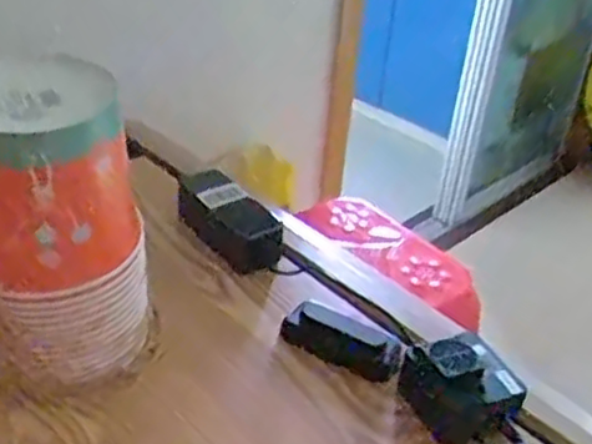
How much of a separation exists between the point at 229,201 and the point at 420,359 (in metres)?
0.270

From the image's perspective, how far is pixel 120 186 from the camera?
632 millimetres

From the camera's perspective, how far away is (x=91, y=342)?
647 millimetres

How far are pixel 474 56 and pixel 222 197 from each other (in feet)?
5.201

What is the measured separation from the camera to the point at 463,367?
0.654 m

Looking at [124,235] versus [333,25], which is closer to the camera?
[124,235]

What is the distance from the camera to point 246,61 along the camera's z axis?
1.540m

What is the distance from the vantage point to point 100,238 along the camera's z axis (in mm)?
612

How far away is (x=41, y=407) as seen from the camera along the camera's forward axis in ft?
2.099

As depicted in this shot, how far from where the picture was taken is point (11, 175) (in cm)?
55.3

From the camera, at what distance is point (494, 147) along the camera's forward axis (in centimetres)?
251.2

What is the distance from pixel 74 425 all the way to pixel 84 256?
0.459 feet

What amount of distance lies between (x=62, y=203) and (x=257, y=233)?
0.909 ft

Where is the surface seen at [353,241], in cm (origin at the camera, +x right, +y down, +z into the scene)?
(8.5, 2.9, 120.3)

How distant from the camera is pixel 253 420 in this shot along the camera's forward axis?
65.2 centimetres

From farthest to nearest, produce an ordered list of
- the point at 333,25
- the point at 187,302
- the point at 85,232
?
the point at 333,25 → the point at 187,302 → the point at 85,232

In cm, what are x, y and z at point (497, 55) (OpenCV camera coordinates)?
(55.2, -45.8, 224.6)

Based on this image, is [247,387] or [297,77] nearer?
[247,387]

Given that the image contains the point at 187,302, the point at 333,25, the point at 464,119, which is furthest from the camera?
the point at 464,119

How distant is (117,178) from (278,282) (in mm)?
231

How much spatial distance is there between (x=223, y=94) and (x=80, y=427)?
1.084 m

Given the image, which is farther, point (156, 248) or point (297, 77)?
point (297, 77)

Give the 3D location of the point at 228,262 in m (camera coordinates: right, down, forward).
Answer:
(-0.070, 0.042, 0.818)
